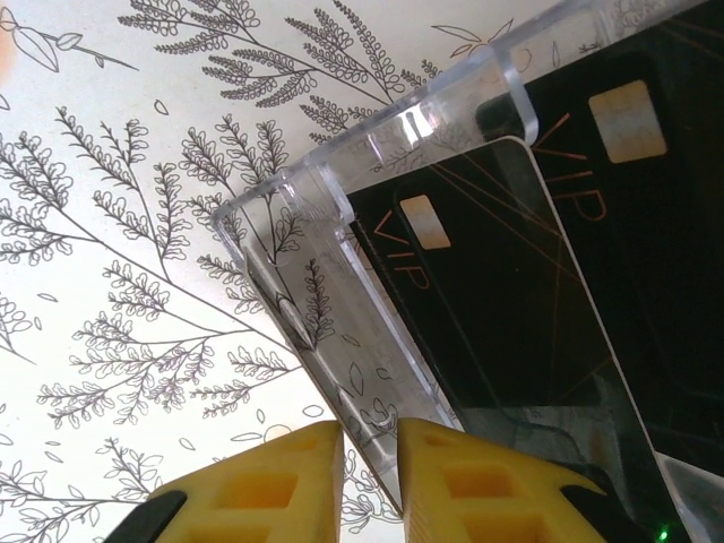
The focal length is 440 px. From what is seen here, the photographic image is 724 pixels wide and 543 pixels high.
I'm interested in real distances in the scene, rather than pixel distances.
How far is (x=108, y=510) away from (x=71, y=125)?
11.4cm

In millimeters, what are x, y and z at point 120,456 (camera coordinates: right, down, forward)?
(-74, 56, 132)

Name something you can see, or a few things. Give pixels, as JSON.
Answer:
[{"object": "clear tray", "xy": [339, 191]}]

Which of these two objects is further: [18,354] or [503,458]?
[18,354]

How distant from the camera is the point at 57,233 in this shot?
0.384ft

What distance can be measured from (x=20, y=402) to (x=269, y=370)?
2.76 inches

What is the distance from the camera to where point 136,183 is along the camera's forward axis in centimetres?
11.8

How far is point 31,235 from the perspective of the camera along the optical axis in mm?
116

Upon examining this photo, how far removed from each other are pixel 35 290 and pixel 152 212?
38 mm

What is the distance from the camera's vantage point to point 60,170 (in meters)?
0.114

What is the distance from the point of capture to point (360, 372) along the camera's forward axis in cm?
14.0

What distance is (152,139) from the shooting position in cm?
11.6

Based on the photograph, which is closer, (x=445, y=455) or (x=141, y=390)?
(x=445, y=455)

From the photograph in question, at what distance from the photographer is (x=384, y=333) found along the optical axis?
13.9 centimetres

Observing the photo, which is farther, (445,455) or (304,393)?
(304,393)

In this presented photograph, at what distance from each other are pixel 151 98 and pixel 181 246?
0.129 feet

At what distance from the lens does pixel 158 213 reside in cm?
12.0

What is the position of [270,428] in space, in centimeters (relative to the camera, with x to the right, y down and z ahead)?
(-3.0, 5.0, 13.9)
